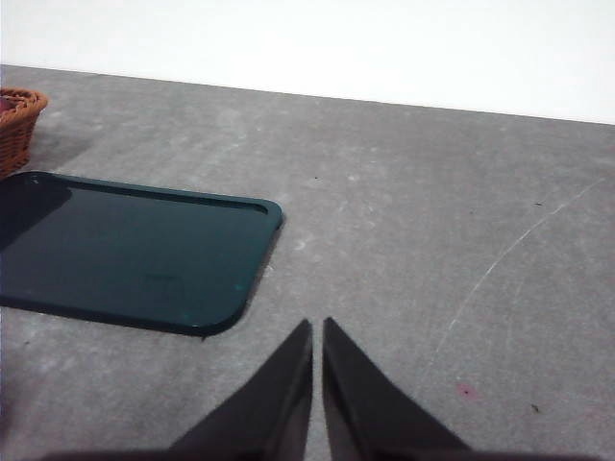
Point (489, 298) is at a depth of 31.4 cm.
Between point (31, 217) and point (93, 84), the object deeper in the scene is point (93, 84).
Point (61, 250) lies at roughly 33.1 cm from the camera.
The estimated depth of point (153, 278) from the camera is 30.8 cm.
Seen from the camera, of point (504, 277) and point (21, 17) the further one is point (21, 17).
